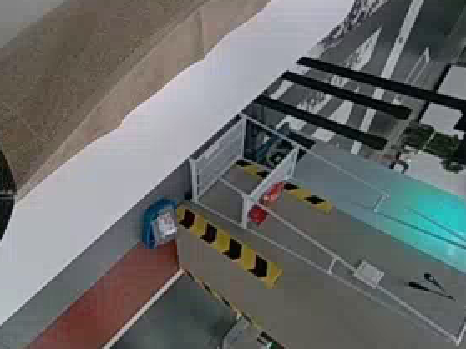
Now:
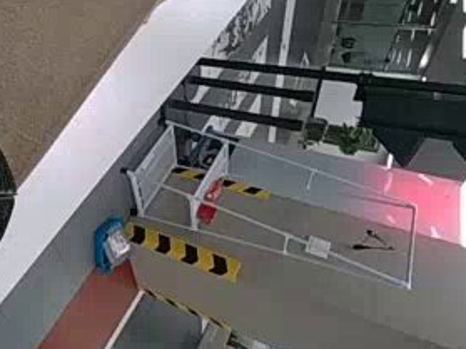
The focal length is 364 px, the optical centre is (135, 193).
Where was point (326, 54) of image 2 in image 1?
[457, 50]
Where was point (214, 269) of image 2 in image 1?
[254, 270]
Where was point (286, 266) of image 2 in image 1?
[328, 286]
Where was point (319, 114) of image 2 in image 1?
[426, 121]
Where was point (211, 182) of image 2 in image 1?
[271, 184]
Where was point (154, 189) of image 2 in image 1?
[212, 179]
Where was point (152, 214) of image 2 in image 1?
[206, 202]
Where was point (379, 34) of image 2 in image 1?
out of view
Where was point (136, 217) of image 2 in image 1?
[189, 202]
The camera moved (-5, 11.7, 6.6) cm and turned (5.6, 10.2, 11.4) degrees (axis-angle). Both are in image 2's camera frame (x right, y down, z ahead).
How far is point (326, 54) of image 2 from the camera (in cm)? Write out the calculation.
Match in image 1: (457, 50)
Lens distortion: small
With the camera's turn undone = (457, 50) rotated by (-5.6, -10.2, -11.4) degrees = (323, 58)
Parallax in y = 58 - 54 = 4 px, too small to triangulate
Depth ≈ 954.3 cm
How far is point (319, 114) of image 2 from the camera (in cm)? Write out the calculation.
Match in image 1: (426, 121)
Lens distortion: small
With the camera's turn undone = (426, 121) rotated by (-5.6, -10.2, -11.4) degrees = (315, 120)
Parallax in y = 120 - 114 = 6 px, too small to triangulate
Depth ≈ 984.3 cm
